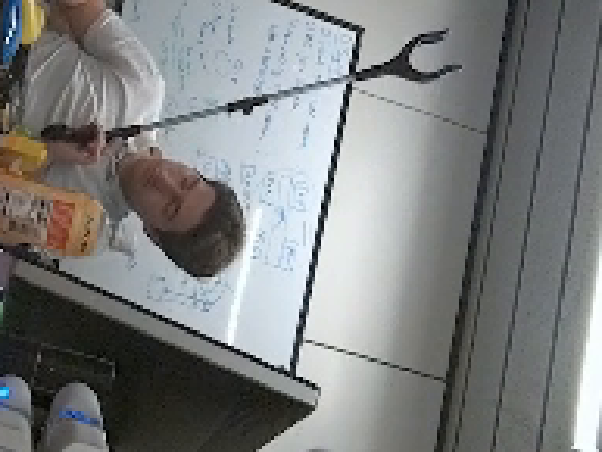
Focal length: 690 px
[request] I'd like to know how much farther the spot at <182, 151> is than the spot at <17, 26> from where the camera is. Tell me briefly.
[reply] The front-to-back separation from the spot at <17, 26> back to the spot at <182, 151> is 4.7 feet.
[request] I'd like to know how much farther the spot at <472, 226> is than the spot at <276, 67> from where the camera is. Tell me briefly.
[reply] The front-to-back separation from the spot at <276, 67> back to the spot at <472, 226> is 1.4 feet.
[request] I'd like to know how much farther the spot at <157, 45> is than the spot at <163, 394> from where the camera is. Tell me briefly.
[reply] The front-to-back separation from the spot at <163, 394> back to the spot at <157, 45> is 4.4 feet.
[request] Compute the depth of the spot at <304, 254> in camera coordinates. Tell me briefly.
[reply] The distance between the lens and the spot at <304, 254> is 7.1 feet.
